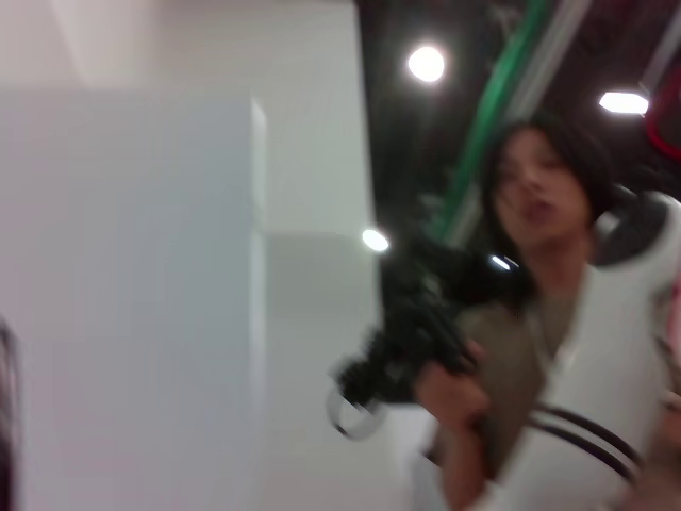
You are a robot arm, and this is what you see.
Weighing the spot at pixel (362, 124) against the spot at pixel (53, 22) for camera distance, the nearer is the spot at pixel (53, 22).
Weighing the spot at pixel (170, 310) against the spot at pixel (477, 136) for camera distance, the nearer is the spot at pixel (170, 310).
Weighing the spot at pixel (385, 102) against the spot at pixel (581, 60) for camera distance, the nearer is the spot at pixel (581, 60).
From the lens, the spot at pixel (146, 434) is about 78 cm away.
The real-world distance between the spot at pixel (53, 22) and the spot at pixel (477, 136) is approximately 301 cm.
